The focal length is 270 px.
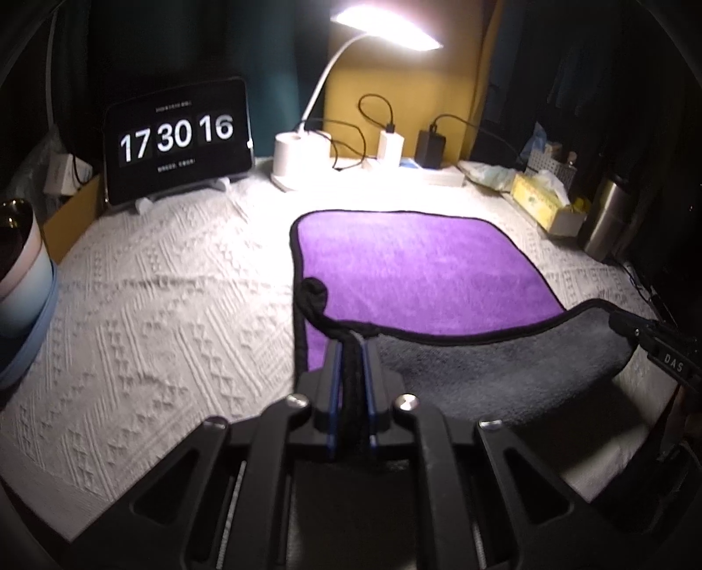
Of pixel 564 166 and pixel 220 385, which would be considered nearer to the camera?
pixel 220 385

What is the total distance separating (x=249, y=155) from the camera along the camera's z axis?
0.375 meters

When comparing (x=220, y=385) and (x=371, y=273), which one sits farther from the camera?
(x=371, y=273)

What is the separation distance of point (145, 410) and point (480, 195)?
1.883 feet

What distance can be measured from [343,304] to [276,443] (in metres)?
0.166

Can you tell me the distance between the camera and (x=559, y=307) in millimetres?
246

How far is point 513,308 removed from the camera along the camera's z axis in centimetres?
23.9

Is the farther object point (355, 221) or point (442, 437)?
point (355, 221)

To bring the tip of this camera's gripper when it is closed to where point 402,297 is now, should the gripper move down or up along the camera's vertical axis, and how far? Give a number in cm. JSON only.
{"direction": "up", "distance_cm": 2.2}

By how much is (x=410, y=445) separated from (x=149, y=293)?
0.831 feet

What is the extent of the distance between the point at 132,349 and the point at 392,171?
0.438 meters

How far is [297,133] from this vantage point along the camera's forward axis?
375mm

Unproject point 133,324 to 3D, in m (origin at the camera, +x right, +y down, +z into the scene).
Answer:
(-0.189, 0.036, 0.177)

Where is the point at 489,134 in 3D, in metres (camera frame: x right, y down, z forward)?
(0.319, -0.339, 0.486)

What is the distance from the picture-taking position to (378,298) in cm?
23.3

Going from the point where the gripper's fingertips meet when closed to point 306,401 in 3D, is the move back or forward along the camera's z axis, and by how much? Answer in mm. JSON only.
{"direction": "back", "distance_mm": 52}

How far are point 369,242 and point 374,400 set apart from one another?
23.0 centimetres

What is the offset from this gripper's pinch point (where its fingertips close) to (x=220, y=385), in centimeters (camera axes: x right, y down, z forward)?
(-8.8, 3.6, 3.0)

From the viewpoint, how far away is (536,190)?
0.353m

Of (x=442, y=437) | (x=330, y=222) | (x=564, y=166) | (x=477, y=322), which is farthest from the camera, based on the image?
(x=564, y=166)

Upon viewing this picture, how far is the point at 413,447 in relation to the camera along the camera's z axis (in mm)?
65

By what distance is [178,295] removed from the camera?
0.687ft

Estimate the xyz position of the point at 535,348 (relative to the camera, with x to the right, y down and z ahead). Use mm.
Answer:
(137, 48, 160)

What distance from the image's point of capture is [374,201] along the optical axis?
37.1 centimetres

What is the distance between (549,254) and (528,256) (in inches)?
2.23

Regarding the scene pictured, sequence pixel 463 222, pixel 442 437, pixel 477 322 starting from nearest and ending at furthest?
1. pixel 442 437
2. pixel 477 322
3. pixel 463 222

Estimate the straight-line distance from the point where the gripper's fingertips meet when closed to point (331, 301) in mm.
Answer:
97
